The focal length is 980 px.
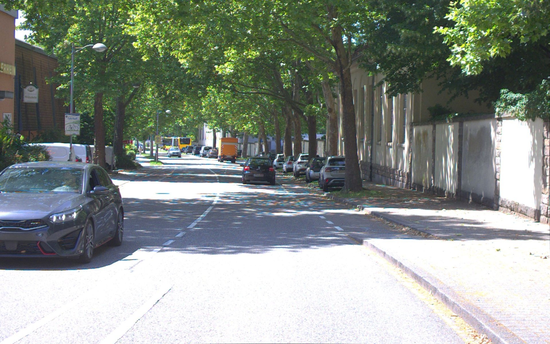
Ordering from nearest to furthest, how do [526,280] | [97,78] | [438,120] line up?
[526,280] < [438,120] < [97,78]

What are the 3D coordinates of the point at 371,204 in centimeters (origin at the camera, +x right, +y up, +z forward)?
(302, -111, 3035)

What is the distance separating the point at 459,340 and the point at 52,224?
275 inches

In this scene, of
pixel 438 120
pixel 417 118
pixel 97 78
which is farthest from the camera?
pixel 97 78

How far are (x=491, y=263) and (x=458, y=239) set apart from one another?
396 cm

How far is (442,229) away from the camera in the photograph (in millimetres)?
19849

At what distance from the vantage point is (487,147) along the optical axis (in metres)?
29.4

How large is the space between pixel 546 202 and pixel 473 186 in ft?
30.4

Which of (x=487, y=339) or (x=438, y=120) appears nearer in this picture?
(x=487, y=339)

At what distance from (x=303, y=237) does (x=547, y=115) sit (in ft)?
21.8

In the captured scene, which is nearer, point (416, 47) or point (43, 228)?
point (43, 228)

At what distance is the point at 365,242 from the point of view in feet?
58.2

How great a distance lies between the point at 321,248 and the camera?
1682 cm

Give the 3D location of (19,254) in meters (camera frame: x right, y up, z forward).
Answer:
(-3.48, -1.17, 13.43)

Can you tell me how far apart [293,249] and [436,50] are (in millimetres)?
14100

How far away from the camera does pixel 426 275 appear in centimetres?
1227

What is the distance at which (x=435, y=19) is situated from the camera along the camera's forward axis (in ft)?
96.0

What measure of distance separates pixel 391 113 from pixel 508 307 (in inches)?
1691

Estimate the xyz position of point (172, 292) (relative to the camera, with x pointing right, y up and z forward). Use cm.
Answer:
(-115, -140, 1123)

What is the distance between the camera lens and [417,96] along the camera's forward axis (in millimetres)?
44783

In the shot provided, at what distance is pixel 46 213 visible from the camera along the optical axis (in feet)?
44.6

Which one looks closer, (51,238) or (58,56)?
(51,238)

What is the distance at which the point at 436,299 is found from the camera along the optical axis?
10.8 metres
